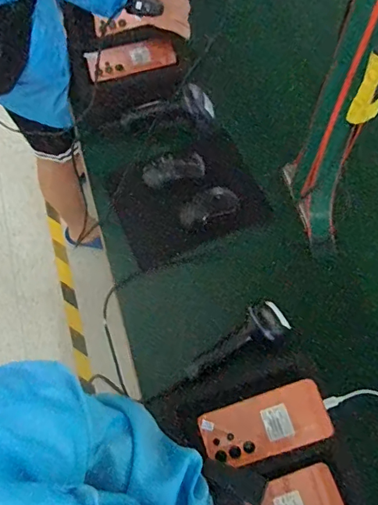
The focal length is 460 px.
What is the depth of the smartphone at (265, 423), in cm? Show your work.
Edges: (204, 448), (325, 405)
Actual size across the line of sight ≈ 17.3 cm
Size in pixels = √((325 − 204)² + (448 − 405)²) = 128 px
Depth = focal length × actual size ÷ size in pixels = 460 × 17.3 ÷ 128 = 62.2 cm
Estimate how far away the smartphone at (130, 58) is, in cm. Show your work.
Edges: (88, 70), (174, 49)
Actual size across the line of sight ≈ 17.0 cm
Size in pixels = √((174 − 88)² + (70 − 49)²) = 89 px
Depth = focal length × actual size ÷ size in pixels = 460 × 17.0 ÷ 89 = 87.9 cm
